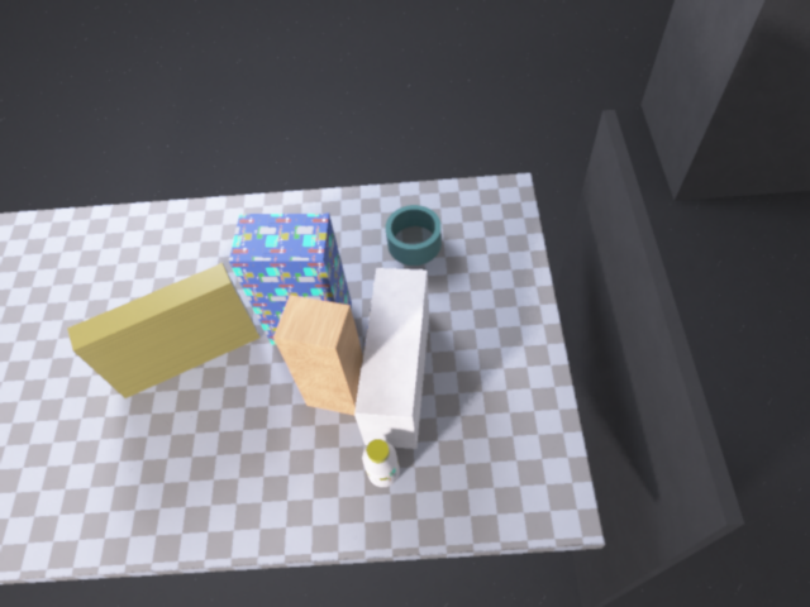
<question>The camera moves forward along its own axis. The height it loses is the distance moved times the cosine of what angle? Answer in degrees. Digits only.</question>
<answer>32</answer>
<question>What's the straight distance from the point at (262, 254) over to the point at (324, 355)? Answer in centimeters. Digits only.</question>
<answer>15.9</answer>
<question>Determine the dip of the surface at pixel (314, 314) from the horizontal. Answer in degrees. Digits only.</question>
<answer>0</answer>
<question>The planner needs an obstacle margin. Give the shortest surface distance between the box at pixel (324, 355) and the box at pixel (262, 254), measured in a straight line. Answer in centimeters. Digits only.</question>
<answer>4.2</answer>
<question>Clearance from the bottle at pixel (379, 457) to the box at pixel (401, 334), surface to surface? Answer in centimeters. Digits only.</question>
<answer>1.3</answer>
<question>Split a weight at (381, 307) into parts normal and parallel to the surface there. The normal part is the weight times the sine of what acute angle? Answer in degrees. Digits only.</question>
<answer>90</answer>
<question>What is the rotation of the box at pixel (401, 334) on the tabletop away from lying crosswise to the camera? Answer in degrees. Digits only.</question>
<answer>84</answer>
